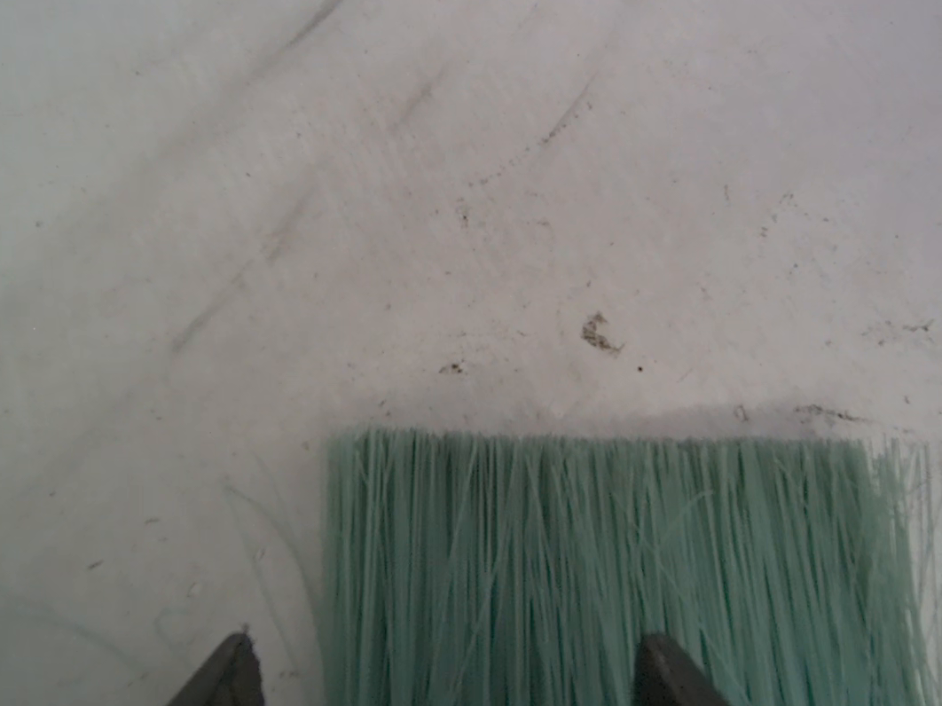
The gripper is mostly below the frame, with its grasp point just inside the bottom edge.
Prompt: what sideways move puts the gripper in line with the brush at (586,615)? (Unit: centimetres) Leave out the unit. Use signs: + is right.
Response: +2.6

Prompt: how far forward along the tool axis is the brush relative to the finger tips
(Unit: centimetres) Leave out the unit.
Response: 1.8

